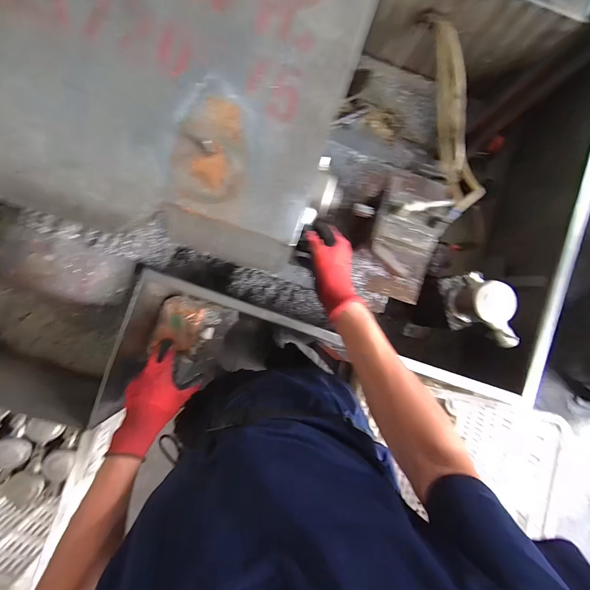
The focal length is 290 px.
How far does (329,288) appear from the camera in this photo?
1.350 ft

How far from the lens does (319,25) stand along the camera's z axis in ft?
1.023

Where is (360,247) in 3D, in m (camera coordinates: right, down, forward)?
(0.127, -0.091, 0.556)

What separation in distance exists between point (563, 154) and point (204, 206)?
800 mm

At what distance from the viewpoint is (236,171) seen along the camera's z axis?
351 mm

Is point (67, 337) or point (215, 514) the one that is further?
point (67, 337)

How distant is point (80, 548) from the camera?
1.071 ft

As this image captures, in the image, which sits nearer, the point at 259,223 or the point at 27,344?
the point at 259,223

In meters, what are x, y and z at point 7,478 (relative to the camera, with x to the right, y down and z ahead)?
(-0.714, 0.455, 0.711)

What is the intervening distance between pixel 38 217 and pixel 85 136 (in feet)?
0.400

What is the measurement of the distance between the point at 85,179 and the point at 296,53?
285 mm

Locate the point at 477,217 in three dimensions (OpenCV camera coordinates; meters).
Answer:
(0.454, -0.194, 0.711)

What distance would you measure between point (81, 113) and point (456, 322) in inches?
26.80

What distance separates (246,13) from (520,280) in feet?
2.797

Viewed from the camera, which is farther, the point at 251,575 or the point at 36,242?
the point at 36,242

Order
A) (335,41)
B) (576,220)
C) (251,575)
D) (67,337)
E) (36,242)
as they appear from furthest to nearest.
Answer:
(67,337), (576,220), (36,242), (335,41), (251,575)

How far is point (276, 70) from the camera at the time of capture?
32.6cm

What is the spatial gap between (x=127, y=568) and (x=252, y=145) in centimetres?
44.3

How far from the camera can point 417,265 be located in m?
0.567

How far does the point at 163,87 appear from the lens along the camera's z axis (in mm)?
319

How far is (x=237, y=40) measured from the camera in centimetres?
32.0

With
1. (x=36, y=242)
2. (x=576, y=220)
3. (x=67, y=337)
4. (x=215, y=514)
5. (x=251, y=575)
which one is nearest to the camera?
(x=251, y=575)

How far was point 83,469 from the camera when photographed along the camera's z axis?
0.524 metres
